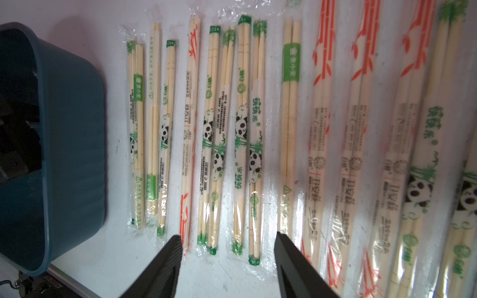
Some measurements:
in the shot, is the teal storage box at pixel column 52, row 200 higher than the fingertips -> yes
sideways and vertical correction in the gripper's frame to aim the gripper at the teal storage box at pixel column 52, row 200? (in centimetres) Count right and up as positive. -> -17.7, -2.7
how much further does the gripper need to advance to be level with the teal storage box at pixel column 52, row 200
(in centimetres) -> 6.1
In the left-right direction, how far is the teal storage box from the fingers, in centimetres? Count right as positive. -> -17.7
